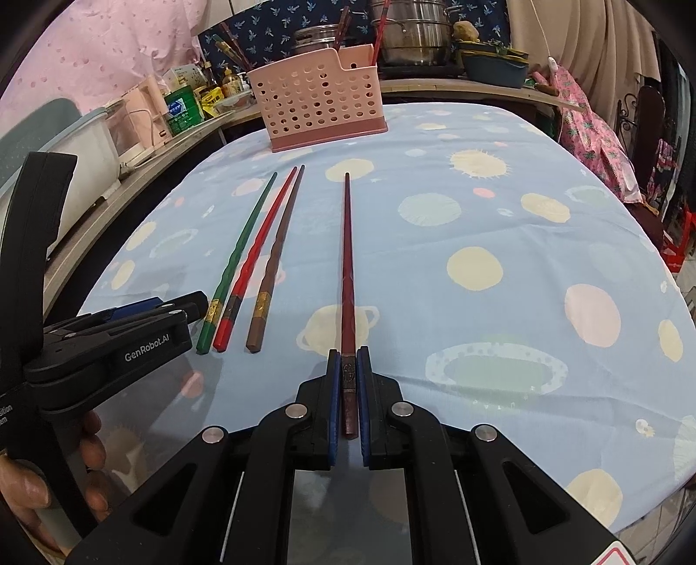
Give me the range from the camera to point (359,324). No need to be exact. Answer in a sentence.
Point (359,324) has a depth from the camera of 14 cm.
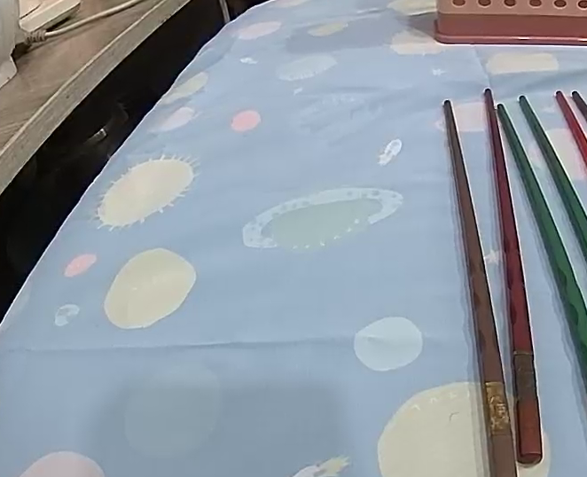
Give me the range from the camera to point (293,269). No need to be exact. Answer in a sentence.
Point (293,269) has a depth from the camera of 23 cm.
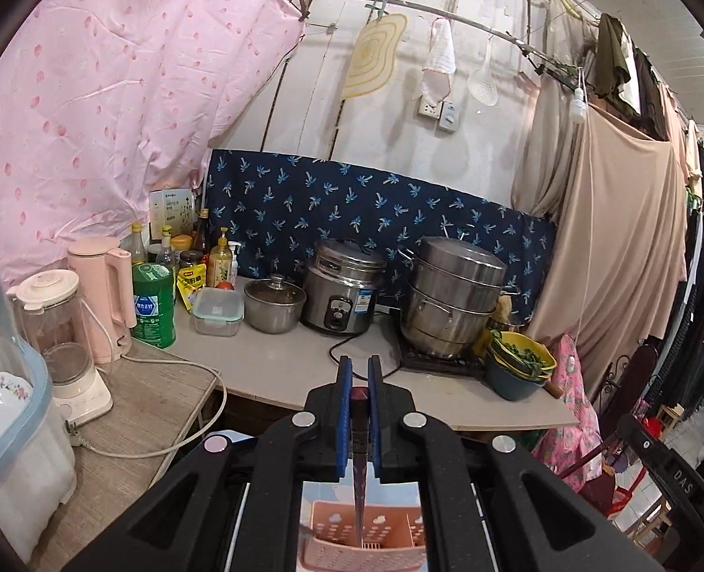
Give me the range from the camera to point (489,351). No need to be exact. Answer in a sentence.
Point (489,351) has a depth from the camera of 79 cm.
